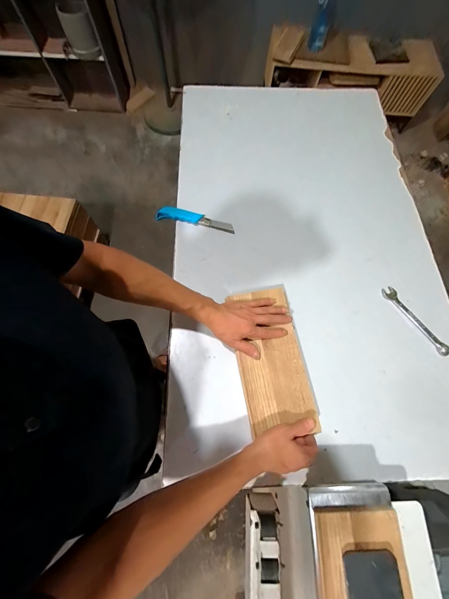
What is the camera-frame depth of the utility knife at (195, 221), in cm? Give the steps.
Edge pixels: (156, 212), (232, 226)
Physical size across the view ≈ 21.0 cm
Apparent size = sqrt((232 - 156)^2 + (226 - 212)^2) = 77 px
Focal length ≈ 240 px
Distance from the camera = focal length * physical size / apparent size = 240 * 21.0 / 77 = 65.5 cm
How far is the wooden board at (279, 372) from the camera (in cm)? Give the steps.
Edge pixels: (258, 290), (285, 423)
Physical size across the view ≈ 28.6 cm
Apparent size = sqrt((285 - 258)^2 + (423 - 290)^2) = 136 px
Distance from the camera = focal length * physical size / apparent size = 240 * 28.6 / 136 = 50.5 cm
